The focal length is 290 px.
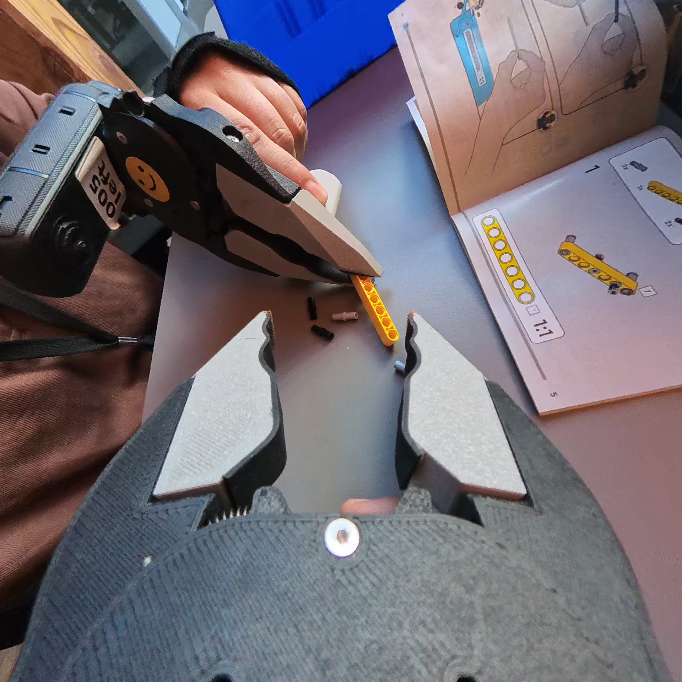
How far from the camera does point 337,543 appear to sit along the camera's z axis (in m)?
0.052

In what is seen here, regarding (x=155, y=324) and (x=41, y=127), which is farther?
(x=155, y=324)

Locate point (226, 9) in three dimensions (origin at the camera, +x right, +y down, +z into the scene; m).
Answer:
(-0.085, -0.245, 0.211)

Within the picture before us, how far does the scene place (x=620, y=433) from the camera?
0.113m

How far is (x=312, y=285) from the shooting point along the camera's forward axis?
209mm

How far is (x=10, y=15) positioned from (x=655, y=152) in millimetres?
1085

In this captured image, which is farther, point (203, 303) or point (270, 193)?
point (203, 303)

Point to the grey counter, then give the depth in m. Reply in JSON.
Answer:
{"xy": [332, 424], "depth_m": 0.166}

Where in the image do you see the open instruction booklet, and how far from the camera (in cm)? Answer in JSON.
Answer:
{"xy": [590, 332], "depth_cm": 12.6}

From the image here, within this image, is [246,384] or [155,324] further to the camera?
[155,324]

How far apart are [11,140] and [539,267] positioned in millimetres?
427

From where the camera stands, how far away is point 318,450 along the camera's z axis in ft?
0.538

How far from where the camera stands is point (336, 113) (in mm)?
269

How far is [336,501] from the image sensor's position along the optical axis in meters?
0.150

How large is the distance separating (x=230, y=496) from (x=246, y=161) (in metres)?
0.139

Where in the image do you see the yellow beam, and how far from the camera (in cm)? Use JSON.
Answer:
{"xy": [376, 310], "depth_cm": 16.7}

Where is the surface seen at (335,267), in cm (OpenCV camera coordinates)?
(-0.3, -4.3, 16.6)

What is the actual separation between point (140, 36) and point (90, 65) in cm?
413.2

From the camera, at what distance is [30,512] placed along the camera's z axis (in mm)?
213

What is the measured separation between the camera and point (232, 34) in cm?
22.3
